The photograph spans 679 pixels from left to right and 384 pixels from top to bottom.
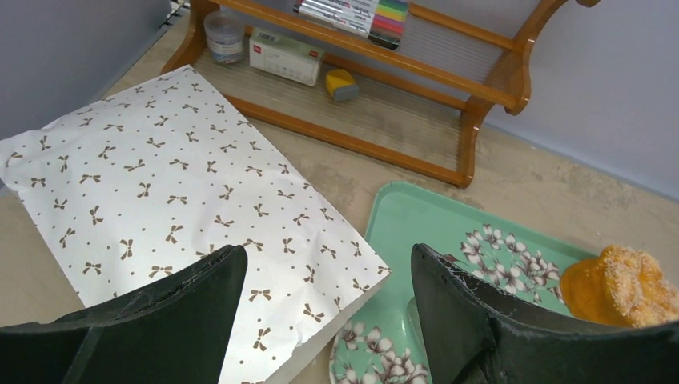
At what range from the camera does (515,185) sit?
1.951 ft

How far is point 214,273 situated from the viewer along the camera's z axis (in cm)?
11.1

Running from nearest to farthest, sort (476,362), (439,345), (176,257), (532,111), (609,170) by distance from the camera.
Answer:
(476,362), (439,345), (176,257), (532,111), (609,170)

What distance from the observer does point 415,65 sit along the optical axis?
0.439m

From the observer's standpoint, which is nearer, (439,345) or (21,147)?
(439,345)

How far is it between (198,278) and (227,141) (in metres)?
0.304

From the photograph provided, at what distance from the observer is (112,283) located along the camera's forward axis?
0.877 ft

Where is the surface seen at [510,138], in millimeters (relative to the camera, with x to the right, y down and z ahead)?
(315, -109, 651)

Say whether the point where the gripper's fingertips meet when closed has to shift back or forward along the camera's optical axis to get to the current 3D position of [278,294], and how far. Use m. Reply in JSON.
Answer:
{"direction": "forward", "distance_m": 0.125}

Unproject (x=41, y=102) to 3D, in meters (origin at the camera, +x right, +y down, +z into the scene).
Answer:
(-0.398, -0.123, 0.448)

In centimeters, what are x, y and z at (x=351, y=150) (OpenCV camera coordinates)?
(1.1, -7.1, 54.8)

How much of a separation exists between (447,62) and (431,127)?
118 mm

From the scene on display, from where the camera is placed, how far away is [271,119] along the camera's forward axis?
1.714 feet

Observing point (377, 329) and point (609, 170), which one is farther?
point (609, 170)

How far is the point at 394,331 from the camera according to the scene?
423 millimetres

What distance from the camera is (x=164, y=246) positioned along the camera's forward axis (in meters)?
0.282

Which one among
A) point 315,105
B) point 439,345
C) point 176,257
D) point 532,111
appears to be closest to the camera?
point 439,345

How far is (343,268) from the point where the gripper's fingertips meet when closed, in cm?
17.9

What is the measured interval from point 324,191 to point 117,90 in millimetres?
342

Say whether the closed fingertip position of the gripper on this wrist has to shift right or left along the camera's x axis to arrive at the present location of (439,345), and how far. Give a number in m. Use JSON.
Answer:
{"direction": "right", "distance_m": 0.037}

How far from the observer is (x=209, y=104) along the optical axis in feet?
1.363

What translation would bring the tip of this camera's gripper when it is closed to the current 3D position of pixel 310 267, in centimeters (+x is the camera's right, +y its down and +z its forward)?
(-2.2, 3.7, 14.5)

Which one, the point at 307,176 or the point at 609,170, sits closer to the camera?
the point at 307,176

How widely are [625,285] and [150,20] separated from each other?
32.31 inches

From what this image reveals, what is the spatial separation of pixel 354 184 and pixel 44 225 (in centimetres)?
35.7

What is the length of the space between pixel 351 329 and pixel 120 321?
375 mm

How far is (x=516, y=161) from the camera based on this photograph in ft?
2.046
